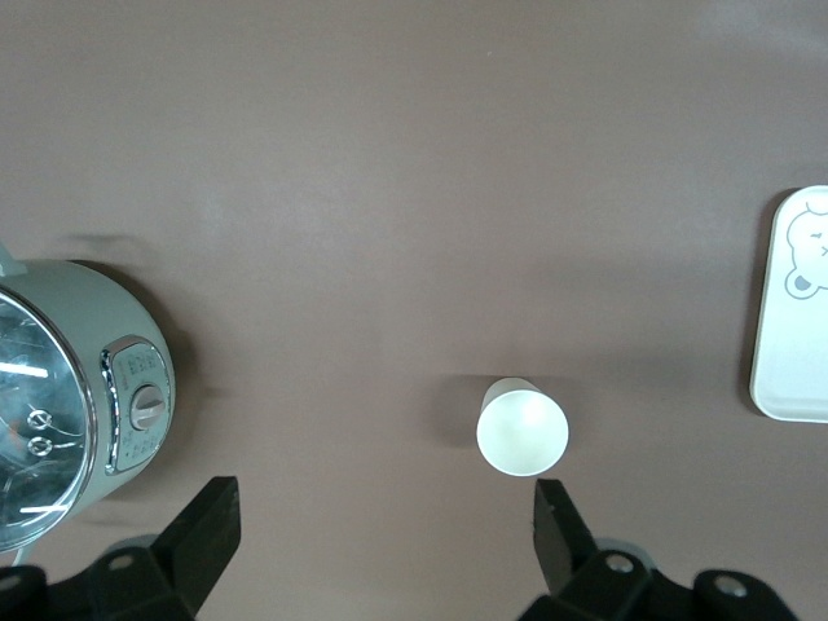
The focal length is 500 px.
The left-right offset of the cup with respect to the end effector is 98 millimetres right.
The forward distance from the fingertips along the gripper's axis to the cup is 256 millimetres.
